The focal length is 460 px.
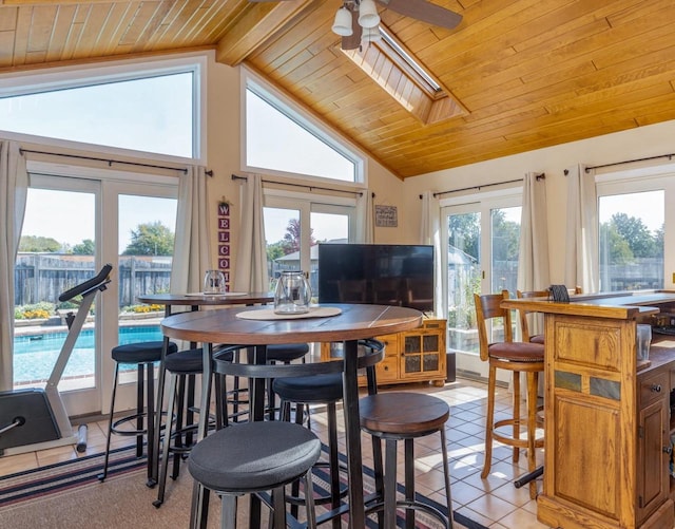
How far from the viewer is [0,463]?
2.98 metres

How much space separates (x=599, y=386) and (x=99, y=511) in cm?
253

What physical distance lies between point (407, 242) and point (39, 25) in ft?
13.2

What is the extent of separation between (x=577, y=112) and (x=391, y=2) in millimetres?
2094

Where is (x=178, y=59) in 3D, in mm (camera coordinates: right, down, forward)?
(-1416, -1825, 4078)

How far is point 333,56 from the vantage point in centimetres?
396

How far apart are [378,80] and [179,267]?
2.41 metres

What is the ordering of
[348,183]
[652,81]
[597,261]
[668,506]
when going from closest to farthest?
1. [668,506]
2. [652,81]
3. [597,261]
4. [348,183]

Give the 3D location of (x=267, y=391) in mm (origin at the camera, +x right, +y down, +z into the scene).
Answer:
(-427, 771, 2783)

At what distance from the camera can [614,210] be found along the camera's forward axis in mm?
3967

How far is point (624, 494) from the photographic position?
6.41ft

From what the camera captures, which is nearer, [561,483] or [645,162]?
[561,483]

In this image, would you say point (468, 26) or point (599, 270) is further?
point (599, 270)

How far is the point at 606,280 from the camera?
3986 millimetres

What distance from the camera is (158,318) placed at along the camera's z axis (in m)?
4.08

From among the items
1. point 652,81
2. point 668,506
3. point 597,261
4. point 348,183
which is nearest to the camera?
point 668,506

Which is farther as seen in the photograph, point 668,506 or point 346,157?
point 346,157

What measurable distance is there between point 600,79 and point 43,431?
4.62 meters

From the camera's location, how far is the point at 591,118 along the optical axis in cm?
371

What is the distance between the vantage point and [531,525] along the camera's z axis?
222 centimetres

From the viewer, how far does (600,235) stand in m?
4.05

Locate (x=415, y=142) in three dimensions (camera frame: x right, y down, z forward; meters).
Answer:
(0.81, -1.28, 4.78)

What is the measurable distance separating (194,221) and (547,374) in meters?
3.03
